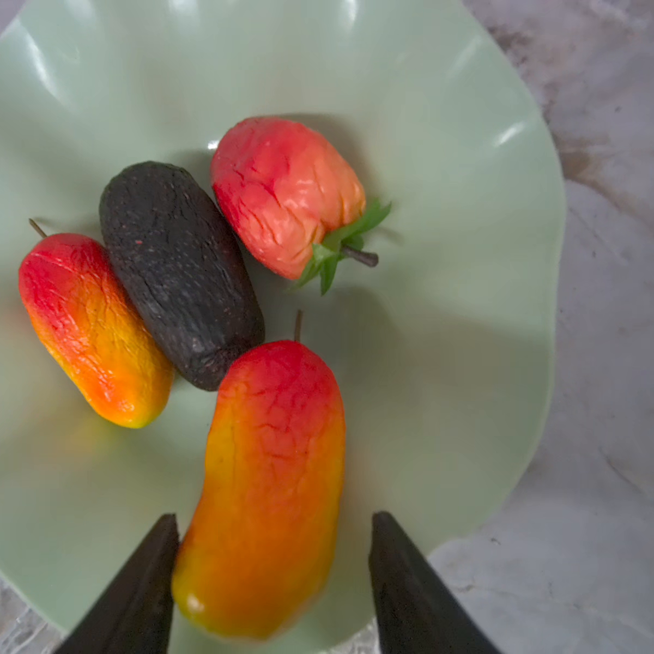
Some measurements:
<question>Would cropping away the left half of the photo leave the bumpy black avocado in it?</question>
<answer>no</answer>
<question>When adding a border on one side to centre the pale green fruit bowl seen at (107,85), which side gets the border, right or left?</question>
<answer>left</answer>
<question>If you read the photo like a line of English text, does the bumpy black avocado come after or before the middle?</question>
<answer>before</answer>
